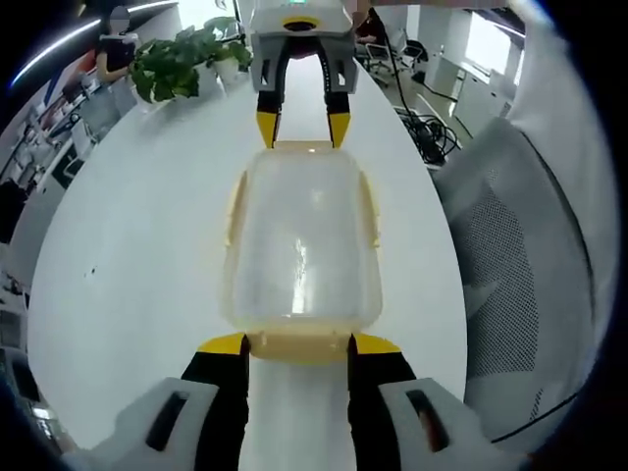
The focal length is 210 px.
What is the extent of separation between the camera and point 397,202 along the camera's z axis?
0.266m

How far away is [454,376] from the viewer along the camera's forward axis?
0.506ft

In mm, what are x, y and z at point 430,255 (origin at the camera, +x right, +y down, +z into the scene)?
(150, 22, 227)

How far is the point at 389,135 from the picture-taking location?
0.341m

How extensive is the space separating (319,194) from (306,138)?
7.16 inches

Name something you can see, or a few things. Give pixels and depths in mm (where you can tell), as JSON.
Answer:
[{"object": "white table", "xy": [148, 235], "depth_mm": 258}, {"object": "grey mesh chair", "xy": [510, 274]}, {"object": "clear plastic food container", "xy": [303, 239]}]

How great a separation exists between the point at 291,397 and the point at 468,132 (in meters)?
2.854

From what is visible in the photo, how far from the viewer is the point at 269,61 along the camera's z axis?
0.138 meters

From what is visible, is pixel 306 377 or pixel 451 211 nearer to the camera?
pixel 306 377

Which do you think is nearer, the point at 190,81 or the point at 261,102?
the point at 261,102

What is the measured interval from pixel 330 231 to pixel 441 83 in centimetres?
380.6

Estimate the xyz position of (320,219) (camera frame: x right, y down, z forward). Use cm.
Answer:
(1.0, -1.8, 20.0)

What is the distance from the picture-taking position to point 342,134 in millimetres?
190

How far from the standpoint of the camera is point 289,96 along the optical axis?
1.428 ft

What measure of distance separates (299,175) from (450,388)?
0.999 feet

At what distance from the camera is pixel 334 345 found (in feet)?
0.361

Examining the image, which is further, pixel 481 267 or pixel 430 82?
pixel 430 82

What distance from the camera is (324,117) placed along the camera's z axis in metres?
0.373
